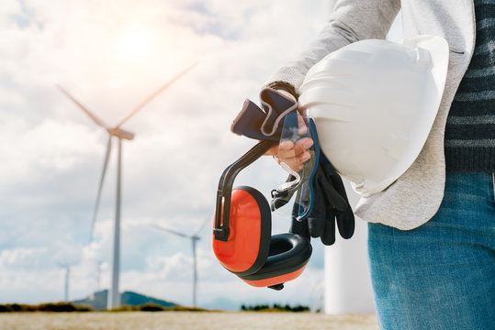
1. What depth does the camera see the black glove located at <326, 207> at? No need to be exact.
43 inches or so.
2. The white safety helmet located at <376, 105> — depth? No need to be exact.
Its depth is about 41 inches.
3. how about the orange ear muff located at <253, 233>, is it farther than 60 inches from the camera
No.
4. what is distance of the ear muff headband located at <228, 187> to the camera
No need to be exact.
Looks like 41 inches.
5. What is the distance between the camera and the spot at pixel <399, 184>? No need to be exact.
I'd say 42 inches.
